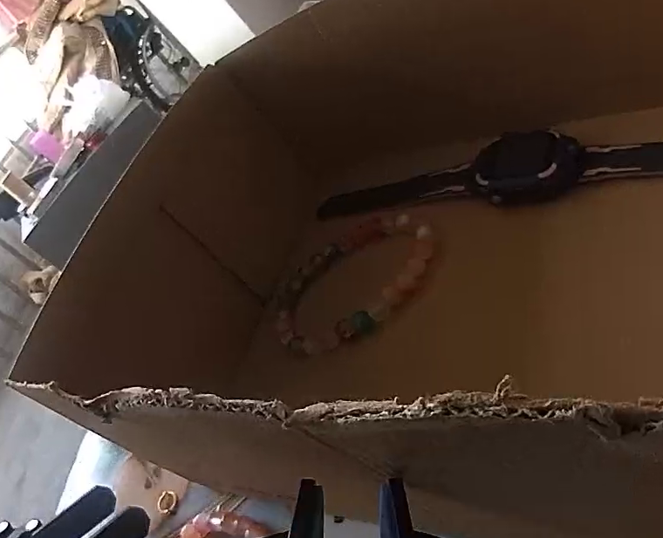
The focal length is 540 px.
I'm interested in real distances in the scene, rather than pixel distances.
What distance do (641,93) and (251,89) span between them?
0.223 metres

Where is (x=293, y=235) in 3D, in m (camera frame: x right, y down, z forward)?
(-0.023, -0.021, 0.336)

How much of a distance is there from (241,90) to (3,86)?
8.609 feet

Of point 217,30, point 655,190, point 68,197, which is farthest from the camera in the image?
point 217,30

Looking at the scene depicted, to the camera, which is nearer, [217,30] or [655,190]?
[655,190]

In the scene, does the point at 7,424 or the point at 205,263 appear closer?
the point at 205,263

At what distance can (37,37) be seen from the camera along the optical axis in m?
1.832

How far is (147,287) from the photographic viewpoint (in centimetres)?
25.7

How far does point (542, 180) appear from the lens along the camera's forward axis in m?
0.237

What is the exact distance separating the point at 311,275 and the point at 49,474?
1465mm

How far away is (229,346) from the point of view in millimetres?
288

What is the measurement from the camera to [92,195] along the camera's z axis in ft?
4.699

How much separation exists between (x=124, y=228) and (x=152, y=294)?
0.118 ft

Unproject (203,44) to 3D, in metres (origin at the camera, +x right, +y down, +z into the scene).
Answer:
(-0.453, -0.820, 1.791)

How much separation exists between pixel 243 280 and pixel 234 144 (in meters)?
0.082

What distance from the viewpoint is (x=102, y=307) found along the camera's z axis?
0.778ft

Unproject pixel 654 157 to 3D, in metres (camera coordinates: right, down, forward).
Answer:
(0.147, -0.058, 0.216)

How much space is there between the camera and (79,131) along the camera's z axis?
1.490 m

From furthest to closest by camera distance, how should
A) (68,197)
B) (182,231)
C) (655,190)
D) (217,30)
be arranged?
1. (217,30)
2. (68,197)
3. (182,231)
4. (655,190)

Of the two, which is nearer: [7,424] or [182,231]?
[182,231]

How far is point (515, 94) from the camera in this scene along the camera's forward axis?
27.6 centimetres

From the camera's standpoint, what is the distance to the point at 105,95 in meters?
1.541

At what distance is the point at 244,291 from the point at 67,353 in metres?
0.110
